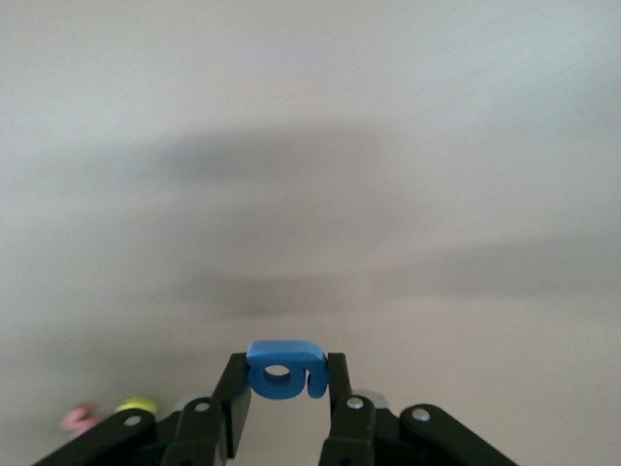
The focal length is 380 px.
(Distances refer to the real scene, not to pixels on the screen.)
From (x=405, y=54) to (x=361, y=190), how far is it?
81 millimetres

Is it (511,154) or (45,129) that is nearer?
(511,154)

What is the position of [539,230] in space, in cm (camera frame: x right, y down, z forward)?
(13.9, -0.2, 22.8)

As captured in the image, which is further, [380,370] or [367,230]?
[380,370]

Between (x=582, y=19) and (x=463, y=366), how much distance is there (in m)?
0.22

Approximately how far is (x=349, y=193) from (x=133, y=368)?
0.737ft

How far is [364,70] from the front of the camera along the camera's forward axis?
0.701 ft

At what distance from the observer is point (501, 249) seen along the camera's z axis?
23.5 centimetres

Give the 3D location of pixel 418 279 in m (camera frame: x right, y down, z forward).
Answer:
(0.070, 0.029, 0.248)

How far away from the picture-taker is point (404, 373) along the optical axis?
27.1 cm

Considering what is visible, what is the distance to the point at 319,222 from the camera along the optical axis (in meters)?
0.24

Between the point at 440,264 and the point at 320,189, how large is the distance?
9.1 cm

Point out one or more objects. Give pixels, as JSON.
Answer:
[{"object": "small blue letter", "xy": [285, 370]}]

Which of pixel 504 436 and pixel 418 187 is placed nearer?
pixel 418 187

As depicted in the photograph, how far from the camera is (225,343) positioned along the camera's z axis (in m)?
0.28

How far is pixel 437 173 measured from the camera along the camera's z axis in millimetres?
226

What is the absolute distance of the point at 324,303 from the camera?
26.2 centimetres

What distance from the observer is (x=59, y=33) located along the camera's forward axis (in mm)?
228
